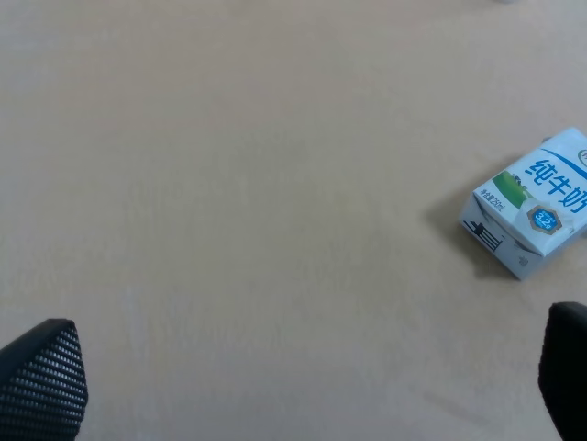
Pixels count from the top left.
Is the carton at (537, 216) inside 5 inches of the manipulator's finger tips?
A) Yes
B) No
B
